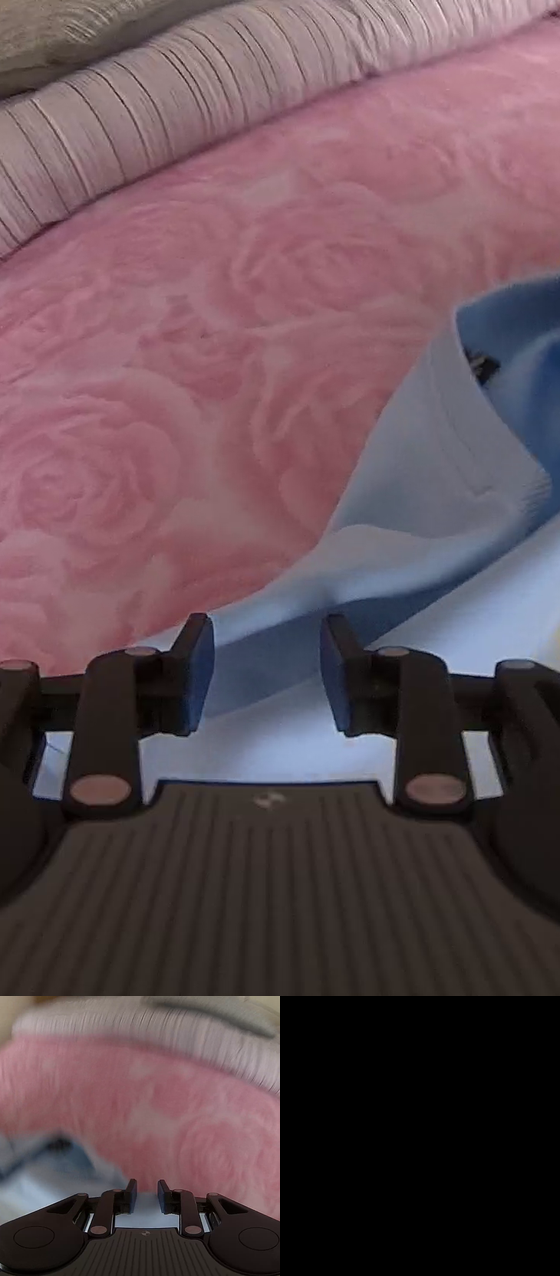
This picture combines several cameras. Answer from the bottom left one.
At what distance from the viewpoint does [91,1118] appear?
225 mm

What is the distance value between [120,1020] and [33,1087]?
0.29 metres

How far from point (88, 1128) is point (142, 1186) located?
10.9 centimetres

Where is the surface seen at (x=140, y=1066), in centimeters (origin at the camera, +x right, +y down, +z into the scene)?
(0.1, -13.5, 29.1)

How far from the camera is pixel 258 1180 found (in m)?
0.17

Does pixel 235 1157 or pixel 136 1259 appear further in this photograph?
pixel 235 1157

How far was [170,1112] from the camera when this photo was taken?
23.1 cm

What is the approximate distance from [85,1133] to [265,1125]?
0.30m

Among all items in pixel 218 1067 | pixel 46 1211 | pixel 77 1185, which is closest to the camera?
pixel 46 1211

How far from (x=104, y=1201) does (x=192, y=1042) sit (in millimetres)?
383

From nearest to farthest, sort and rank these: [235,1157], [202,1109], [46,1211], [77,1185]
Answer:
[46,1211]
[77,1185]
[235,1157]
[202,1109]

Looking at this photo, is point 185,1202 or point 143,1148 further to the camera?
point 143,1148

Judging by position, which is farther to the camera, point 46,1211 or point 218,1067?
point 218,1067

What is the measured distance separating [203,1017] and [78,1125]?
1.168 feet

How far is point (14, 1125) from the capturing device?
22.0 cm

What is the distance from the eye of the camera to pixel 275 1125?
221 mm

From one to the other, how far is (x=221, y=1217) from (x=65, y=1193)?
0.481 feet

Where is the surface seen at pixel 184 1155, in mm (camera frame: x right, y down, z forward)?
(55, 24, 195)

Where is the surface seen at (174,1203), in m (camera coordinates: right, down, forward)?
(0.021, 0.040, 0.090)

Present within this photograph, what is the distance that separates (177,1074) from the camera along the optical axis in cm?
27.8

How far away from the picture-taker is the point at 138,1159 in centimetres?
19.2

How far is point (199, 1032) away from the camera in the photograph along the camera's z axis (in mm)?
297

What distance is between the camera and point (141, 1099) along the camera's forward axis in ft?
0.80
